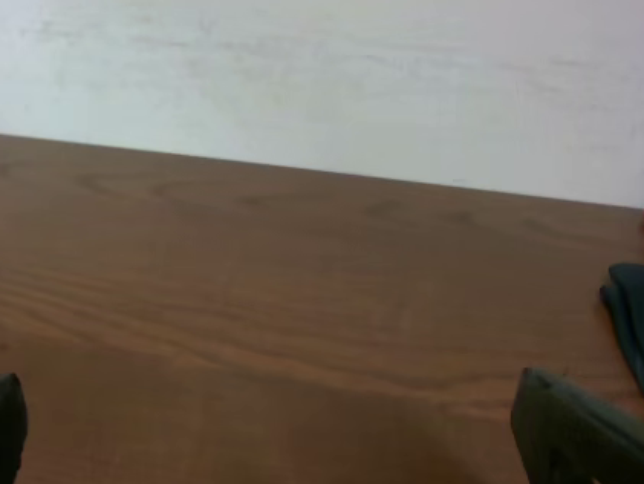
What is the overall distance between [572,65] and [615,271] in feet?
0.722

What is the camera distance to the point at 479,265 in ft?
1.531

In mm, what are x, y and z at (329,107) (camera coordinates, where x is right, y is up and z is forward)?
(7, 151, 562)

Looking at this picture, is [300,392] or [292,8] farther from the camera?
[292,8]

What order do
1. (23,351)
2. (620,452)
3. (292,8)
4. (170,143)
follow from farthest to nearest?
(170,143) > (292,8) > (23,351) > (620,452)

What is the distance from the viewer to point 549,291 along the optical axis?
1.450 feet

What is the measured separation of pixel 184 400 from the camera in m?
0.300

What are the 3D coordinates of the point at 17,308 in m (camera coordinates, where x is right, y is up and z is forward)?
(-0.229, -0.050, 0.350)

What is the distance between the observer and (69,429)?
10.68 inches

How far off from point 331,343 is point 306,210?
0.198 meters

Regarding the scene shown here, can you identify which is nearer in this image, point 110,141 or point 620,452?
point 620,452

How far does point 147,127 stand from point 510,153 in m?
0.429

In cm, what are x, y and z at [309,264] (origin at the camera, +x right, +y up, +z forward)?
(-1.2, -1.9, 44.1)

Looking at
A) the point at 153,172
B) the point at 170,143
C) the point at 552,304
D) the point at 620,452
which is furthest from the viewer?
the point at 170,143

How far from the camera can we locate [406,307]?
0.404m

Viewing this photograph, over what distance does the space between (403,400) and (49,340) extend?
24.1 centimetres

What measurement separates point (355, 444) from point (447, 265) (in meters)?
0.217

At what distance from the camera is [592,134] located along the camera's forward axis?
1.836 feet

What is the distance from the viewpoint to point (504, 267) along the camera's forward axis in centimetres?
46.8

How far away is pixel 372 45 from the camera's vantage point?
1.717 ft

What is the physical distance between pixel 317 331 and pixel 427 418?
0.318 feet

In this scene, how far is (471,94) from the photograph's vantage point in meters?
0.545

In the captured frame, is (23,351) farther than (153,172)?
No
